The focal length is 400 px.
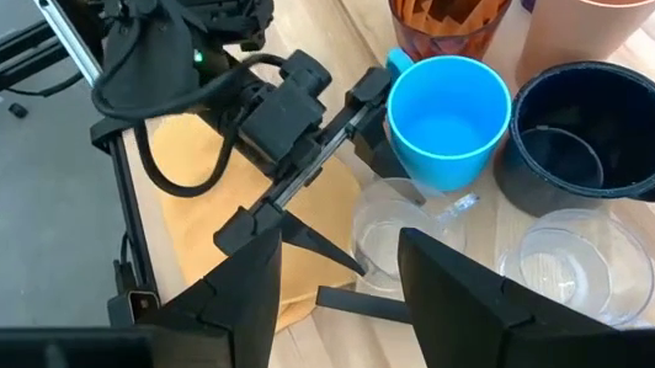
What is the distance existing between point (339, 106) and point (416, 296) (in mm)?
388

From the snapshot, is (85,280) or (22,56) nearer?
(22,56)

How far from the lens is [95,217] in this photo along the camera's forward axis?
57.85 inches

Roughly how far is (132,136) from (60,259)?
123.9 centimetres

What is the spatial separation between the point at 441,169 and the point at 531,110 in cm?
10.3

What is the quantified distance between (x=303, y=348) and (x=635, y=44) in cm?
46.4

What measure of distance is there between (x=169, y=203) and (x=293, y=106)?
0.823 ft

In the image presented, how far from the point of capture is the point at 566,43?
0.30 m

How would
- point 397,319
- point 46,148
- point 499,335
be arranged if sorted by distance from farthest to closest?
point 46,148 > point 397,319 > point 499,335

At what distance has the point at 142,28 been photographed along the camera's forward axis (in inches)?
9.13

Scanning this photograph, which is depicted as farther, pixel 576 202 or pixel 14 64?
pixel 14 64

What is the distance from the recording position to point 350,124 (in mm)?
313

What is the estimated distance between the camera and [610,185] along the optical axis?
1.084ft

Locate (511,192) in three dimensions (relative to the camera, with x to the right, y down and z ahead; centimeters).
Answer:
(15.3, 0.7, 34.0)

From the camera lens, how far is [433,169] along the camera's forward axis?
296mm

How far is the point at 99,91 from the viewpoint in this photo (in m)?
0.23

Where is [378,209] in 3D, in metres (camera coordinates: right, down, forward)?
(0.038, 0.019, 0.306)

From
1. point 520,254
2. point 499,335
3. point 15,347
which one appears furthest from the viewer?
point 520,254

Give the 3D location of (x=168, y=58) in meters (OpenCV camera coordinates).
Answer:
(-0.094, -0.074, 0.230)

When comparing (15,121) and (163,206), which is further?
(15,121)

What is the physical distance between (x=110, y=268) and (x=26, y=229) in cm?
44.9

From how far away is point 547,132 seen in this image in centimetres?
36.1

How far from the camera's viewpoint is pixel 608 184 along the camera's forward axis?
334 mm
